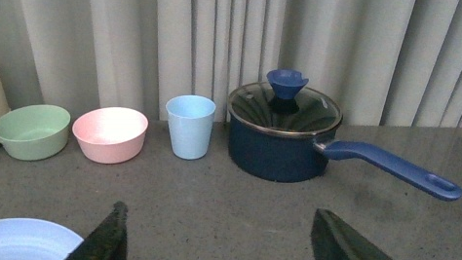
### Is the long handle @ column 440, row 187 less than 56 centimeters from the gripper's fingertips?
yes

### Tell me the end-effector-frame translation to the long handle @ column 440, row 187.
26.2 centimeters right / 18.3 centimeters down / 24.8 centimeters forward

